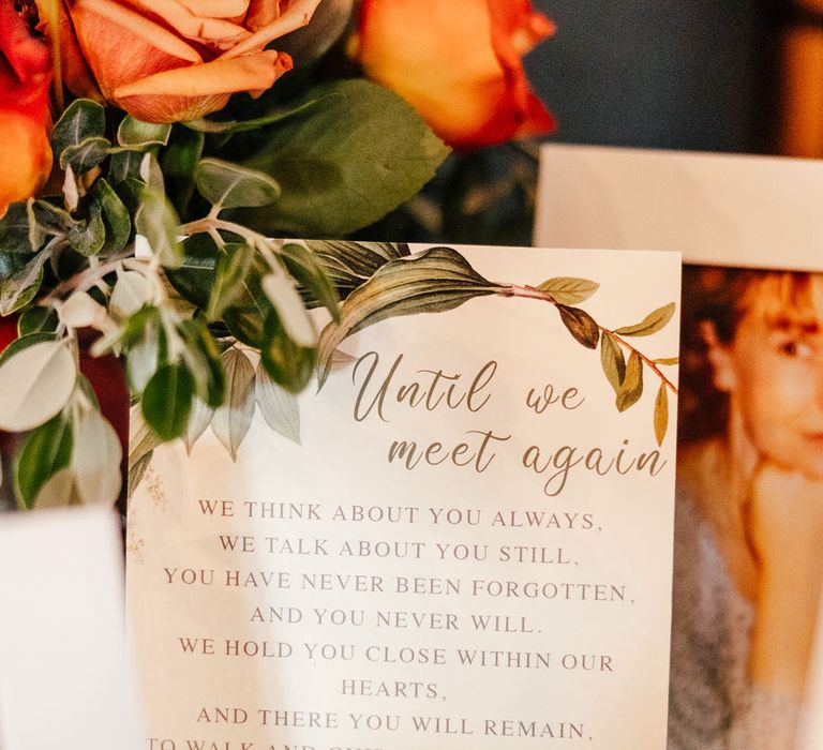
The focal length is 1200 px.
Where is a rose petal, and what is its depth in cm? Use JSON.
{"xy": [199, 86], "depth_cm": 30.6}
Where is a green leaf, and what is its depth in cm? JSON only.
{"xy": [344, 161], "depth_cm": 33.7}
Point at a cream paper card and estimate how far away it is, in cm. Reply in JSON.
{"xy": [432, 530], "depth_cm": 33.7}
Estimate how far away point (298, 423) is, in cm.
33.6
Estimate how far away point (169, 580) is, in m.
0.34
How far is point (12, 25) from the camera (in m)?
0.32
